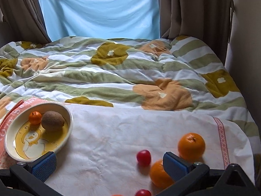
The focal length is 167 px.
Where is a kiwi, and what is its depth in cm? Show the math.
Location: (53, 120)
Edge pixels: (50, 132), (55, 111)
Apparent size = sqrt((55 - 50)^2 + (132 - 111)^2) = 22 px
Physical size: about 5.4 cm
Depth = focal length * physical size / apparent size = 167 * 5.4 / 22 = 41.0 cm
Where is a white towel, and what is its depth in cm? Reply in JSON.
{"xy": [106, 137], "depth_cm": 39.7}
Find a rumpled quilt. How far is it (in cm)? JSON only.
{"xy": [97, 70], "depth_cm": 94.1}
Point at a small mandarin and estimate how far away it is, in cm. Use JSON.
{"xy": [35, 117], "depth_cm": 43.3}
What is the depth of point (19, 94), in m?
0.946
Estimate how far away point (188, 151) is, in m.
0.302
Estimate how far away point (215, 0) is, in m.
0.852
